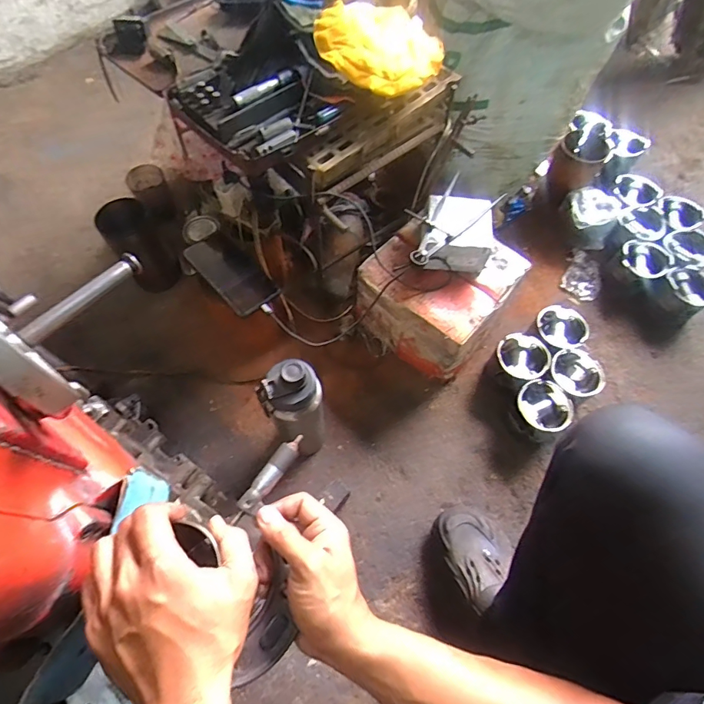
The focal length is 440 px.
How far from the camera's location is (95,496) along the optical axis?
1.235 feet

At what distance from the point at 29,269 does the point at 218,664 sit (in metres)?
0.957

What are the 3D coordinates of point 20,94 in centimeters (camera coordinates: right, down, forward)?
(-87.5, -68.1, 115.5)

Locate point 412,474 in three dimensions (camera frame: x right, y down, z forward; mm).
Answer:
(104, 212, 762)

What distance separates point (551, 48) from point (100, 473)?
0.964 meters

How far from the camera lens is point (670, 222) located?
924 mm

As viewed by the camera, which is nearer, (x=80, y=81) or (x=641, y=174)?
(x=641, y=174)

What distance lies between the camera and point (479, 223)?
74.1cm

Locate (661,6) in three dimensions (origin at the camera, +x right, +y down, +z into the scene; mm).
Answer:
(984, -1099, 1396)

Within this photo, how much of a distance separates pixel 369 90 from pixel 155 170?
552 millimetres

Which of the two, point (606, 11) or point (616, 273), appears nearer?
point (606, 11)

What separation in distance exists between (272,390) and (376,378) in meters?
0.321

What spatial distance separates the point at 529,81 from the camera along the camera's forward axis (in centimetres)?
83.1

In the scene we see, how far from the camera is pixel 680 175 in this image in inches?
43.00

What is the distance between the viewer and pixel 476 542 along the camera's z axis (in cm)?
66.2

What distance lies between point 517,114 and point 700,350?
58.5cm

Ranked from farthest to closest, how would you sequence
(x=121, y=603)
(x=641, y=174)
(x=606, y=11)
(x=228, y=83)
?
1. (x=641, y=174)
2. (x=606, y=11)
3. (x=228, y=83)
4. (x=121, y=603)

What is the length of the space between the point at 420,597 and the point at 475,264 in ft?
1.730

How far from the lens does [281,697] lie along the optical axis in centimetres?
62.3

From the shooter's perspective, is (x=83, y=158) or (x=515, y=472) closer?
(x=515, y=472)

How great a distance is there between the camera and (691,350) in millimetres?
863

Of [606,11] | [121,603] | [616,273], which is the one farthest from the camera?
[616,273]

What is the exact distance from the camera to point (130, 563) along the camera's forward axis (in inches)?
11.47
